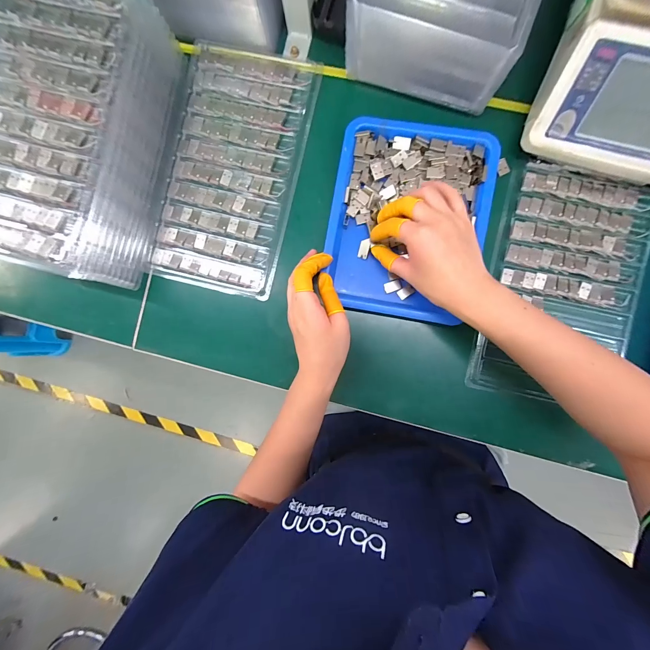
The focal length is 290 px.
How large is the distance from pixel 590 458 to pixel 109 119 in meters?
0.641

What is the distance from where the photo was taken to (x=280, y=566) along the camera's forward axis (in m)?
0.186

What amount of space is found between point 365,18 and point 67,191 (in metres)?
0.347

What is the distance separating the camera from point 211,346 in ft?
1.249

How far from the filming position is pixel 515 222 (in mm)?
334

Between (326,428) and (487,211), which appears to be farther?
(326,428)

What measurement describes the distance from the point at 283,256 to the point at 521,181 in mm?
294

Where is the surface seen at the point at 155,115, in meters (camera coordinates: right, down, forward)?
(-0.199, -0.246, 0.338)

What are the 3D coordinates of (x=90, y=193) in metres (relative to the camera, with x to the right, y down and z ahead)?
(-0.236, -0.133, 0.289)

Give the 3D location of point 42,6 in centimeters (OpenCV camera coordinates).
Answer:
(-28.2, -31.8, 28.6)

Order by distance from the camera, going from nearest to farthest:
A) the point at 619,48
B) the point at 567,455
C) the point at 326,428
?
the point at 619,48 < the point at 567,455 < the point at 326,428

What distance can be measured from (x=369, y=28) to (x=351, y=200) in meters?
0.164

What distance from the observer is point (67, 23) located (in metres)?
0.285

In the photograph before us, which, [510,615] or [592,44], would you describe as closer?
[510,615]

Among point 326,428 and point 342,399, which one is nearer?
point 342,399

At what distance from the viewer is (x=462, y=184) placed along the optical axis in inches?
12.83

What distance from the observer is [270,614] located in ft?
0.528

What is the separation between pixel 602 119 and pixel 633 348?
0.814 feet

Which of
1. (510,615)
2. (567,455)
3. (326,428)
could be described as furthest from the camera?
(326,428)

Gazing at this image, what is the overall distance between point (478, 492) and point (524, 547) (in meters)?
0.056

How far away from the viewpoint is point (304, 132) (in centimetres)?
35.2

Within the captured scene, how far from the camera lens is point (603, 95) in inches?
10.96

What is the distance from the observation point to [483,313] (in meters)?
0.262
